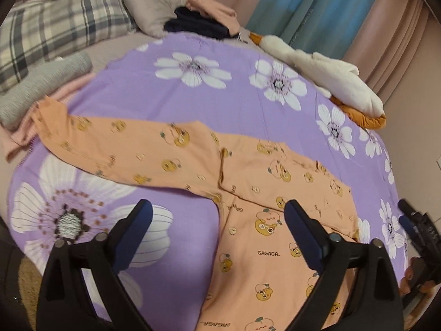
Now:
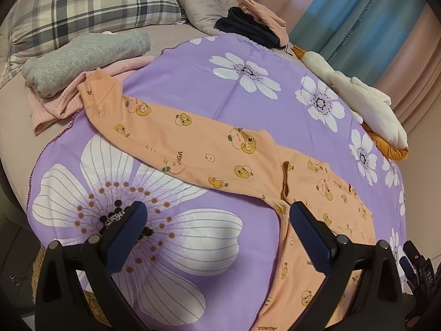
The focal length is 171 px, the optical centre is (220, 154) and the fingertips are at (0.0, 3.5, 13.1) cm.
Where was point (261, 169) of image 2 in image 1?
[194, 160]
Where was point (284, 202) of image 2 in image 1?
[220, 190]
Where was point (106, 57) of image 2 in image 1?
[52, 84]
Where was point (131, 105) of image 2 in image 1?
[75, 122]
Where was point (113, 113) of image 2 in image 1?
[60, 133]
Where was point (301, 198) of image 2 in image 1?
[245, 184]
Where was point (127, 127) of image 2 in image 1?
[71, 143]
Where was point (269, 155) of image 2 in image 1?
[204, 144]
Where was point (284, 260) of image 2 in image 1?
[222, 252]
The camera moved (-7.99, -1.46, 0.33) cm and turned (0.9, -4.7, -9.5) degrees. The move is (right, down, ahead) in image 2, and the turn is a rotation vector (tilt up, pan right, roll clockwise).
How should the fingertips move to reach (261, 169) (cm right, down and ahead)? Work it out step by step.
In image 1: (194, 160)
Lens distortion: small
With the camera's turn undone = (194, 160) rotated by (-0.9, 4.7, 9.5) degrees = (207, 159)
Disparity in x = 207 - 261 = -54 px
Pixels from centre = 207 - 220 = -13 px
Depth = (focal length * move right - pixels from centre * move ahead) / disparity = (171 * (-7.99) - (-13) * 0.33) / (-54) = (-1366.29 - (-4.29)) / (-54) = -1362 / (-54) = 25.2 cm
Right of the camera = (x - centre x) * depth / focal length = (261 - 220) * 25.2 / 171 = 6.0 cm
Down from the camera = (y - centre y) * depth / focal length = (169 - 154) * 25.2 / 171 = 2.2 cm
From the fingertips = (right, down, depth) - fingertips = (6.0, 2.2, 25.2) - (0.0, 3.5, 13.1) = (6.0, -1.3, 12.1) cm
Would closing now pinch that exact spot? no
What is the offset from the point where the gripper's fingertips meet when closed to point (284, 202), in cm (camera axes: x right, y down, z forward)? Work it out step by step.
In image 1: (220, 190)
Lens distortion: too large to triangulate
Depth: about 21.7 cm
Right of the camera: about 8.8 cm
Down from the camera: about 6.6 cm
From the fingertips = (right, down, depth) - fingertips = (8.8, 6.6, 21.7) - (0.0, 3.5, 13.1) = (8.8, 3.1, 8.6) cm
Would closing now pinch that exact spot? no
